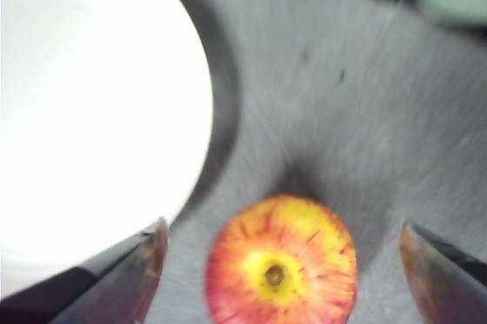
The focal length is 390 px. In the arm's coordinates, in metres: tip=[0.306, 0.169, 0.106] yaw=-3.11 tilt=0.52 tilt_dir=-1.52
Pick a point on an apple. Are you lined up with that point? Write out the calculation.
Apple: pixel (281, 274)
Spot straight below the gripper: (284, 228)
Gap right in the image ≈ -0.001 m
Gap up in the image ≈ -0.018 m
Image right, in the arm's axes = (cos(yaw), sin(yaw)) = (cos(-3.11), sin(-3.11)) = (-1.000, -0.032)
Image up, in the arm's axes = (-sin(yaw), cos(yaw)) = (0.032, -1.000)
Move = gap right * image right + gap up * image up = -0.001 * (-1.000, -0.032) + (-0.018) * (0.032, -1.000) = (0.000, 0.018) m
Target = tip + move = (0.306, 0.169) + (0.000, 0.018) = (0.306, 0.187) m
Length of the move = sqrt(0.000^2 + 0.018^2) = 0.018 m
Lined up (within 0.02 m)? 0.018 < 0.02, so yes
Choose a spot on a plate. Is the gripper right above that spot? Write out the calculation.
Plate: pixel (107, 95)
Spot straight below the gripper: (284, 228)
Gap right in the image ≈ -0.103 m
Gap up in the image ≈ 0.072 m
Image right, in the arm's axes = (cos(yaw), sin(yaw)) = (cos(-3.11), sin(-3.11)) = (-1.000, -0.032)
Image up, in the arm's axes = (-sin(yaw), cos(yaw)) = (0.032, -1.000)
Move = gap right * image right + gap up * image up = -0.103 * (-1.000, -0.032) + 0.072 * (0.032, -1.000) = (0.105, -0.069) m
Target = tip + move = (0.306, 0.169) + (0.105, -0.069) = (0.411, 0.100) m
Length of the move = sqrt(0.105^2 + (-0.069)^2) = 0.126 m
Lined up (within 0.02 m)? 0.126 >= 0.02, so no
